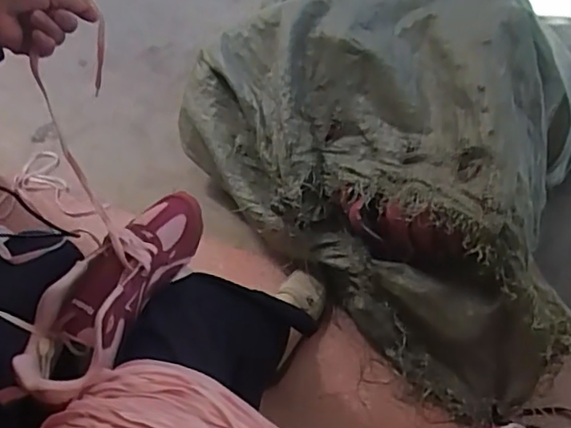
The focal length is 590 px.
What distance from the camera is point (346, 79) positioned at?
1.155 m

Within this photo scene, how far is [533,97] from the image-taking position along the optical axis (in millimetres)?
959

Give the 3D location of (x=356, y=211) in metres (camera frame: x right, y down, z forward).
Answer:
(0.121, -0.005, 0.991)

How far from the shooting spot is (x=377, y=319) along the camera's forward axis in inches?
39.25

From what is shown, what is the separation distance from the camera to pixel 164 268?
2.148 feet

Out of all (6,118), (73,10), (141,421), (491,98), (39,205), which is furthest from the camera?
(6,118)

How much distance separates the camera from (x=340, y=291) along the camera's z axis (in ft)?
3.394

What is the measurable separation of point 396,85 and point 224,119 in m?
0.377

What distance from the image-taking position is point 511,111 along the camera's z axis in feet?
2.947

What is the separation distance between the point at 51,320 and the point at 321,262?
52.6 centimetres

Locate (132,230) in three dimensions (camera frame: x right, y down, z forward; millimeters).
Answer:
(-170, 18, 658)

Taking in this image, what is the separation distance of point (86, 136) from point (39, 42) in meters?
0.997

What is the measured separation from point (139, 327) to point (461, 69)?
0.725 meters

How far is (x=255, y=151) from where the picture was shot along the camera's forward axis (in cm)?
115.7

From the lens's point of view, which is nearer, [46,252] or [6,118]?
[46,252]

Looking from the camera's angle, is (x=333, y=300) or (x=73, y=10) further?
(x=333, y=300)

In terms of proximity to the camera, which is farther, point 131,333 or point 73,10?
point 73,10

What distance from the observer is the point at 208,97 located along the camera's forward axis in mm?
1304

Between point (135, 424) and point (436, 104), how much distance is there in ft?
2.545

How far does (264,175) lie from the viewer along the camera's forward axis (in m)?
1.132

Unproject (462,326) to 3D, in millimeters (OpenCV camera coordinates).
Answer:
(283, 180, 930)

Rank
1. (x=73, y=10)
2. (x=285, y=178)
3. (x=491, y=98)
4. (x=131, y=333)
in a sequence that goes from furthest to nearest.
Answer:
(x=285, y=178), (x=491, y=98), (x=73, y=10), (x=131, y=333)

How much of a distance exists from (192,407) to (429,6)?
1.029m
